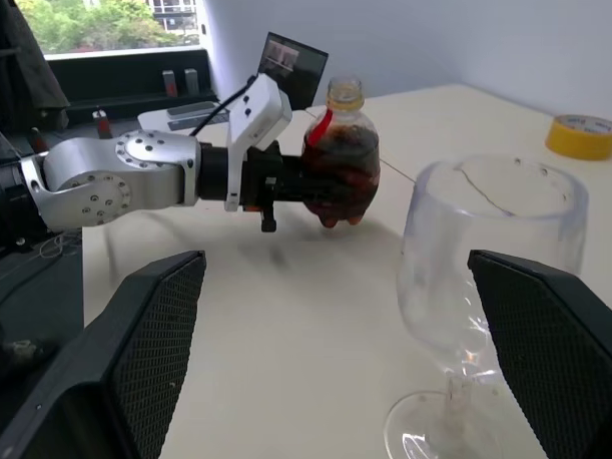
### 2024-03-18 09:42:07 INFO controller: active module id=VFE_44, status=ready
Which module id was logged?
VFE_44

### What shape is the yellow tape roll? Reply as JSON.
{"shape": "round"}

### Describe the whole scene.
A robot arm reaches across a pale table and holds a bottle of dark liquid. A clear stemmed glass stands in front, between the dark gripper fingers at the edges of the view. A roll of yellow tape lies on the table, and there is a window in the background.

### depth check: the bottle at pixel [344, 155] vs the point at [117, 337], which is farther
bottle at pixel [344, 155]

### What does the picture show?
It shows a tabletop workspace with a robot arm, a bottle and a clear stemmed glass, seen from a gripper's camera.

